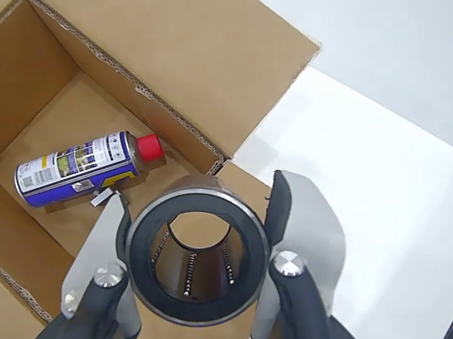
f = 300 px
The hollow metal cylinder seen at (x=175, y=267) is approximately 4.6 centimetres in width.
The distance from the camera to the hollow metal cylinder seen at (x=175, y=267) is 11.9 centimetres.
